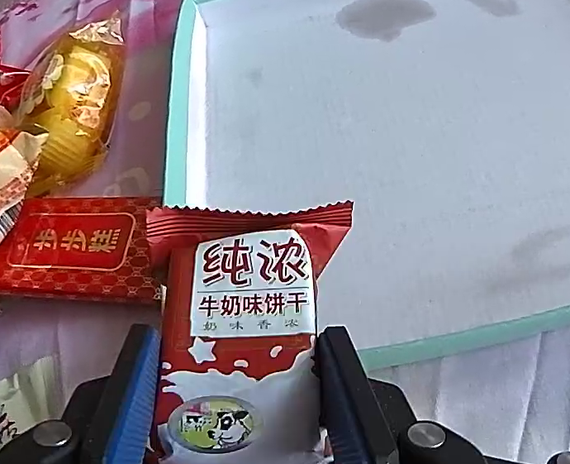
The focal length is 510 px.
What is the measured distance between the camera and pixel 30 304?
219mm

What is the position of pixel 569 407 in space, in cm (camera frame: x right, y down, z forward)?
(10.2, 6.3, 15.3)

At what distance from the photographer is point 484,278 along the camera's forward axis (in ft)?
0.606

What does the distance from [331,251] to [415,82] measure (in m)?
0.133

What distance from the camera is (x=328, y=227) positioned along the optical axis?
5.91 inches

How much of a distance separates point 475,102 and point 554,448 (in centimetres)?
15.9

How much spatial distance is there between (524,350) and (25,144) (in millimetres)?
225

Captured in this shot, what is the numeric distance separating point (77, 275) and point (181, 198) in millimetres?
56

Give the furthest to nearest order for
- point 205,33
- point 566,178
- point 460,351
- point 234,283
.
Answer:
point 205,33 → point 566,178 → point 460,351 → point 234,283

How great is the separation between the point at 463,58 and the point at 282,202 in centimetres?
12.6

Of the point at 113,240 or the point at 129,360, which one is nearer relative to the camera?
the point at 129,360

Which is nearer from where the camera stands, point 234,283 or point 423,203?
point 234,283

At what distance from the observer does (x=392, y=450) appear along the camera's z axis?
0.253 ft

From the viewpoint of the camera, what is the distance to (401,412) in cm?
8.9

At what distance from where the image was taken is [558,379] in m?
0.160

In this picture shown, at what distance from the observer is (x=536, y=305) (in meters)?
0.175

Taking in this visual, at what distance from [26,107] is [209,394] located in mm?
195

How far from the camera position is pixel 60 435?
0.075 meters

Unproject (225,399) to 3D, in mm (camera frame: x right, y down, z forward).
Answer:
(-13, 37, 108)

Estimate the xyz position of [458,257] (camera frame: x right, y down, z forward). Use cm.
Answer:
(6.8, 1.0, 19.2)

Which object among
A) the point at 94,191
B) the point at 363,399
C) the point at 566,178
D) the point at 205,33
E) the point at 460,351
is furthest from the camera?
the point at 205,33

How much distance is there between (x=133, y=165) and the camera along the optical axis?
0.250 metres

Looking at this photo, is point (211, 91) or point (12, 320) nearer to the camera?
point (12, 320)
